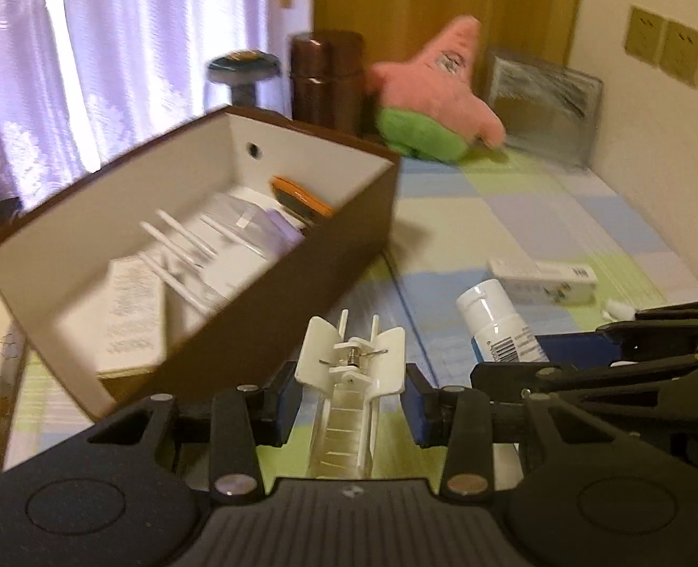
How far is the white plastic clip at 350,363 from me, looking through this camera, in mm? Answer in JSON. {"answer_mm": 149}
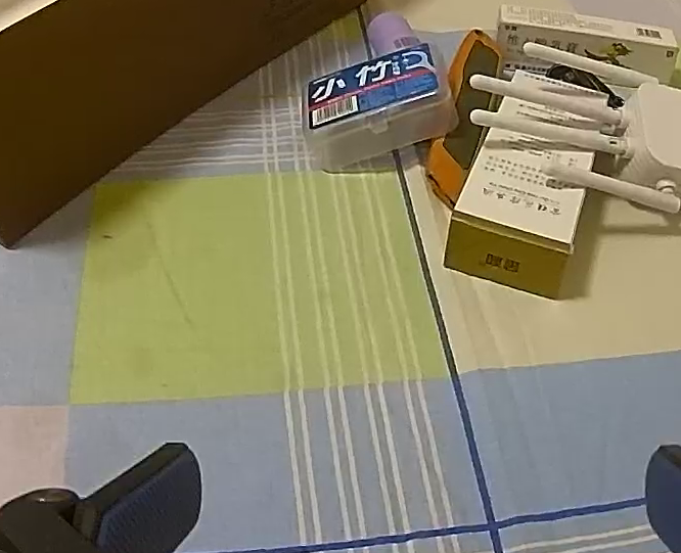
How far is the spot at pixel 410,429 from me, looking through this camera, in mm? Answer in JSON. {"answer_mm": 321}
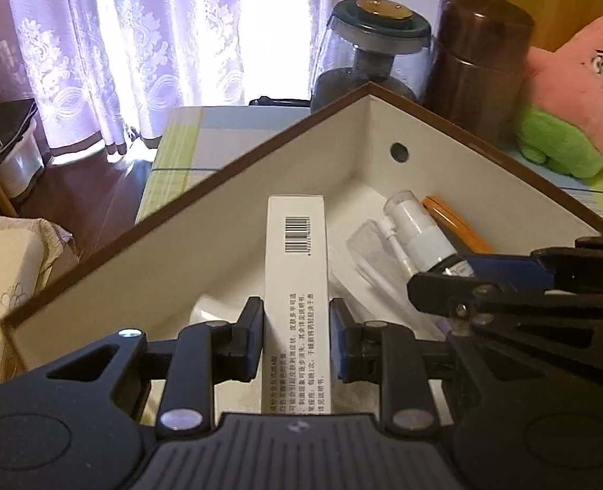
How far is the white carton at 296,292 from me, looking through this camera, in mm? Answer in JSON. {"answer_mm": 151}
